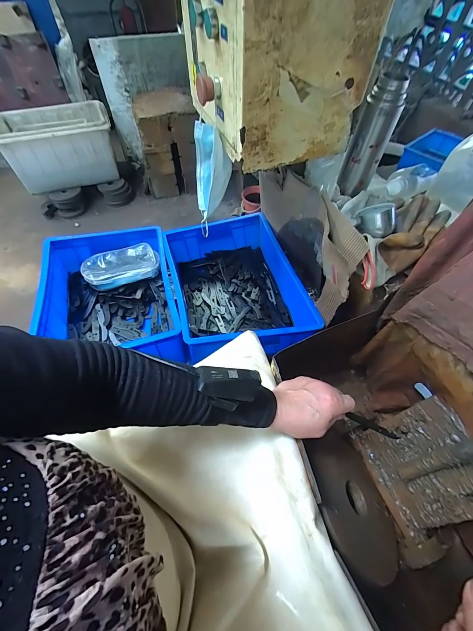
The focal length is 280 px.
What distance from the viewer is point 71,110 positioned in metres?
1.70

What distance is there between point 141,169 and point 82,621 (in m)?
2.41

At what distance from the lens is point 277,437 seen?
0.39m

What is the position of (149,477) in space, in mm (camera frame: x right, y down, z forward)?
(-116, 216, 372)

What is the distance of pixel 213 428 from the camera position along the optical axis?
1.358 ft

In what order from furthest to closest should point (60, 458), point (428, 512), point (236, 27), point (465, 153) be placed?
point (465, 153)
point (428, 512)
point (236, 27)
point (60, 458)

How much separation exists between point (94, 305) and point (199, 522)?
0.59 meters

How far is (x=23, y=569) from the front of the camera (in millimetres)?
153

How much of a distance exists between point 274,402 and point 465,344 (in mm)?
264

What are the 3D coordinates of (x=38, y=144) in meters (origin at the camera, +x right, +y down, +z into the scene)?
(-1.163, -1.005, 1.641)

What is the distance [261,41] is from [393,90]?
268mm

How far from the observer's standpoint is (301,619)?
1.079 ft

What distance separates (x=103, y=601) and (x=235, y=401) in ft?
0.60

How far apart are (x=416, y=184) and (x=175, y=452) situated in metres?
0.69

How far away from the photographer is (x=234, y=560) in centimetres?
36.7

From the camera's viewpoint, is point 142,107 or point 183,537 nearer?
point 183,537

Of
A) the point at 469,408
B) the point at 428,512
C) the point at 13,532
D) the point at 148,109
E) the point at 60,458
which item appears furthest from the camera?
the point at 148,109

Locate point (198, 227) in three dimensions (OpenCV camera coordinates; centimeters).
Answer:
(-10.8, -25.1, 79.5)

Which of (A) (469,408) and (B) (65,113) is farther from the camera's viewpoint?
(B) (65,113)

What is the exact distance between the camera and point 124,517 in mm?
203

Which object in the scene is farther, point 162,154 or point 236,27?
point 162,154

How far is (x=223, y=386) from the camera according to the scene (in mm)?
302

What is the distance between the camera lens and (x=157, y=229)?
2.609 ft
